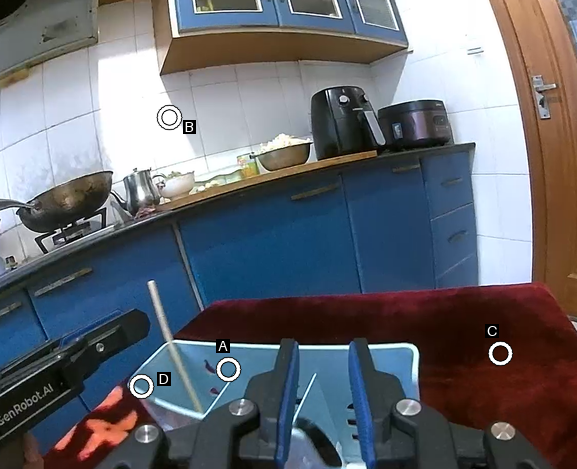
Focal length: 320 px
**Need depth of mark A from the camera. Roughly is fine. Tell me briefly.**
Maybe 217 mm.

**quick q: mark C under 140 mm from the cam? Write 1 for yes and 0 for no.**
0

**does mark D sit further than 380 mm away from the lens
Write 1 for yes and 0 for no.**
0

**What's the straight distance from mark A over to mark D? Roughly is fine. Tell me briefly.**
Looks like 69 mm.

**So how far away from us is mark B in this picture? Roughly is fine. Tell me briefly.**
Around 1098 mm.

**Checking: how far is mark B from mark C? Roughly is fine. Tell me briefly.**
approx 1225 mm

